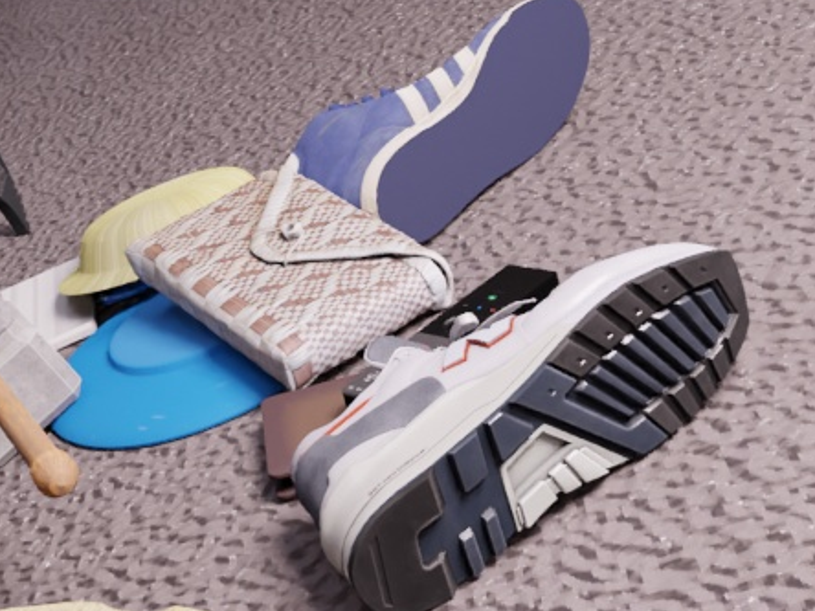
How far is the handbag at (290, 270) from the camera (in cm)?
101.9
